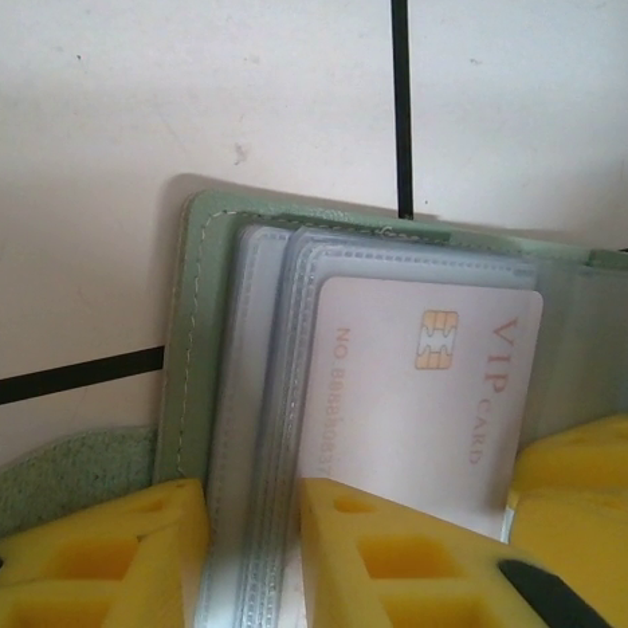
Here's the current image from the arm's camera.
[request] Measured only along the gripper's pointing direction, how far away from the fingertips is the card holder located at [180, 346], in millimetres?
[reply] 7 millimetres
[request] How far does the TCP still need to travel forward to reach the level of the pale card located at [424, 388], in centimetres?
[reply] 1.5 centimetres
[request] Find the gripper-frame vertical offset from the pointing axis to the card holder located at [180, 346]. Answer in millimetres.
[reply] Up: 28 millimetres
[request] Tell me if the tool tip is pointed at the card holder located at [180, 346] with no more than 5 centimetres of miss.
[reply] Yes
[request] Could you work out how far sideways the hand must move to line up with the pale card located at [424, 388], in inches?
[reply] Right: 1.3 inches
